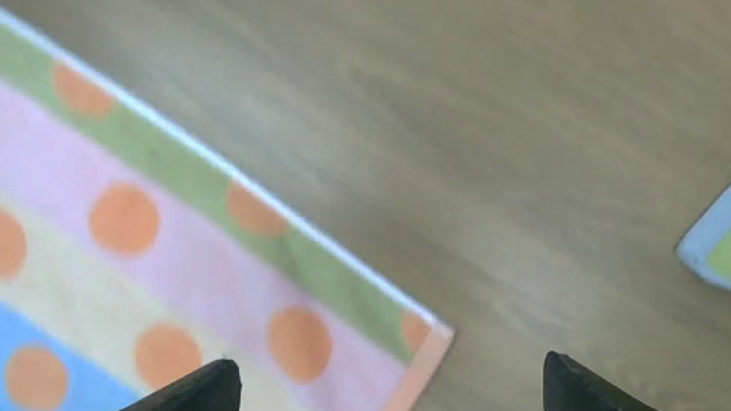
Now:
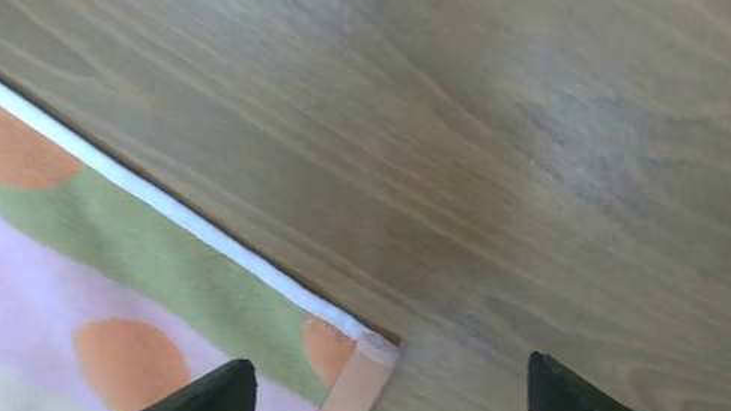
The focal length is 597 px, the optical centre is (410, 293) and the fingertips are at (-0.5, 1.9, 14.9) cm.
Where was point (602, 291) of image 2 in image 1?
[567, 299]
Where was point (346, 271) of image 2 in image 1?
[428, 285]
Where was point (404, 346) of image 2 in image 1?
[457, 330]
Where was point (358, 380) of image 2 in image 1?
[430, 350]
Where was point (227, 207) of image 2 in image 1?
[368, 248]
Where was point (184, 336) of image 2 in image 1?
[332, 322]
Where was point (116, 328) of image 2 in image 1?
[293, 317]
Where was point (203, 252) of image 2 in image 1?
[351, 274]
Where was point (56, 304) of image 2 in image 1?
[262, 302]
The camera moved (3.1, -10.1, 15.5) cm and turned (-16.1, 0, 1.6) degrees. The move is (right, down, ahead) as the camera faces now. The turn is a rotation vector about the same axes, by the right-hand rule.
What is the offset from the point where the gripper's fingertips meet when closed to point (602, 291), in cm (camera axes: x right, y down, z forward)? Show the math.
In image 1: (567, 299)
Lens distortion: small
With the camera's turn undone = (567, 299) rotated by (16.1, 0, -1.6) degrees = (571, 123)
Disparity in y = 123 - 291 = -168 px
Pixels from centre = 123 - 293 = -170 px
Depth = (focal length * move down - pixels from centre * move ahead) / disparity = (597 * (-10.1) - (-170) * 15.5) / (-168) = (-6029.7 - (-2635)) / (-168) = -3394.7 / (-168) = 20.2 cm
Right of the camera = (x - centre x) * depth / focal length = (602 - 410) * 20.2 / 597 = 6.5 cm
Down from the camera = (y - centre y) * depth / focal length = (291 - 293) * 20.2 / 597 = -0.1 cm
From the fingertips = (right, down, depth) - fingertips = (6.5, -0.1, 20.2) - (-0.5, 1.9, 14.9) = (7.0, -2.0, 5.3) cm
If I closed now, would that point be between the fingertips? no
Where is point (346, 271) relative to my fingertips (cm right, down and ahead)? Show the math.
In image 1: (428, 285)
Lens distortion: small
With the camera's turn undone = (428, 285) rotated by (16.1, 0, -1.6) degrees = (426, 111)
Disparity in y = 111 - 271 = -160 px
Pixels from centre = 111 - 293 = -182 px
Depth = (focal length * move down - pixels from centre * move ahead) / disparity = (597 * (-10.1) - (-182) * 15.5) / (-160) = (-6029.7 - (-2821)) / (-160) = -3208.7 / (-160) = 20.1 cm
Right of the camera = (x - centre x) * depth / focal length = (346 - 410) * 20.1 / 597 = -2.2 cm
Down from the camera = (y - centre y) * depth / focal length = (271 - 293) * 20.1 / 597 = -0.7 cm
From the fingertips = (right, down, depth) - fingertips = (-2.2, -0.7, 20.1) - (-0.5, 1.9, 14.9) = (-1.7, -2.6, 5.2) cm
If I closed now, would that point be between the fingertips? no
